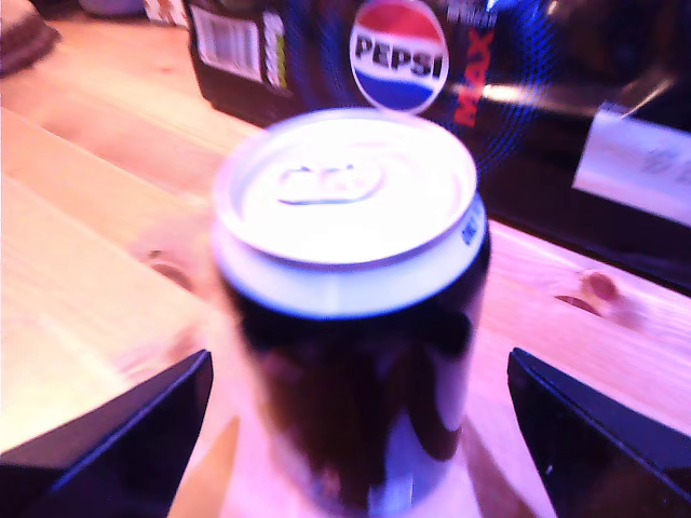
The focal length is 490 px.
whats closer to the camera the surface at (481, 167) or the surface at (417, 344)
the surface at (417, 344)
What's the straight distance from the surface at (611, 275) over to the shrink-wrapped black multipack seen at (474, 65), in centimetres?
12 cm
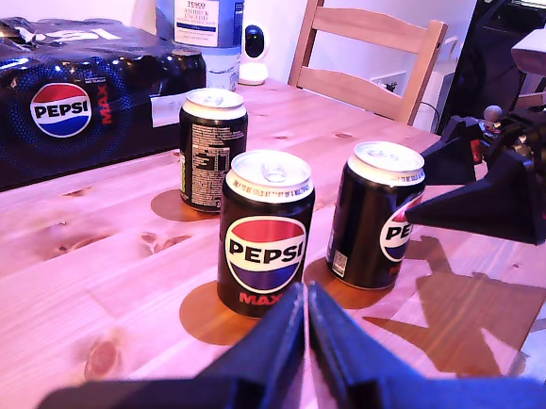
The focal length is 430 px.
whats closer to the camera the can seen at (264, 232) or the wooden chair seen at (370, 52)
the can
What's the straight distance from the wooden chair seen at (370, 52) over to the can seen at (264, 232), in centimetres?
130 cm
